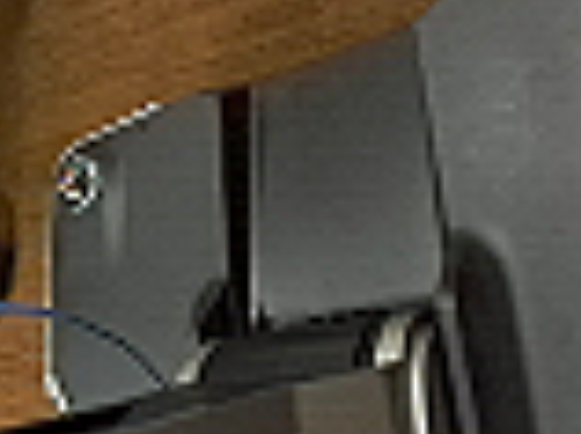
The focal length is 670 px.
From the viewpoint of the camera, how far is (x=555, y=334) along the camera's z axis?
0.418m

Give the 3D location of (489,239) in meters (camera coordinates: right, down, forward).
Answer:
(0.133, 0.015, 0.448)

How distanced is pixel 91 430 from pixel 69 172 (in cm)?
41.9

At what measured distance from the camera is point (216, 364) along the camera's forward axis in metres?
0.445

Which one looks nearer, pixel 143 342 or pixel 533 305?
pixel 533 305

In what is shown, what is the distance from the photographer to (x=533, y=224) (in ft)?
1.437

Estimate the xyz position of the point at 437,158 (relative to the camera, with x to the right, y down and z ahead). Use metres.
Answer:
(0.106, -0.043, 0.481)

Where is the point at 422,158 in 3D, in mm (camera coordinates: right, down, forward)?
(104, -47, 526)

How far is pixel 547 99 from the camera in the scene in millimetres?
449

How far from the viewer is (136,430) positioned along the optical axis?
0.239 m

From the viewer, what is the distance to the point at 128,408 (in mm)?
354

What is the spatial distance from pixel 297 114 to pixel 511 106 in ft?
0.697

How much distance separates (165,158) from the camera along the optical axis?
631 mm

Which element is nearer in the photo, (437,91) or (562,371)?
(562,371)

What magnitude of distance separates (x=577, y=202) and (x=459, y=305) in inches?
3.94

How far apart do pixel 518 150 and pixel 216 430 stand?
291mm

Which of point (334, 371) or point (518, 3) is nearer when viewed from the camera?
point (334, 371)

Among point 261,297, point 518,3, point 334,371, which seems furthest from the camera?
point 261,297

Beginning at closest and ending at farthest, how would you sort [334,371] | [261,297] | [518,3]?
[334,371] → [518,3] → [261,297]

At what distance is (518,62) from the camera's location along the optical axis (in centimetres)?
46.3

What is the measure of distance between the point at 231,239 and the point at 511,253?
241 mm

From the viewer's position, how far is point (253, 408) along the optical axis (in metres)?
0.291

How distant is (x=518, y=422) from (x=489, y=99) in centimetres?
21.8
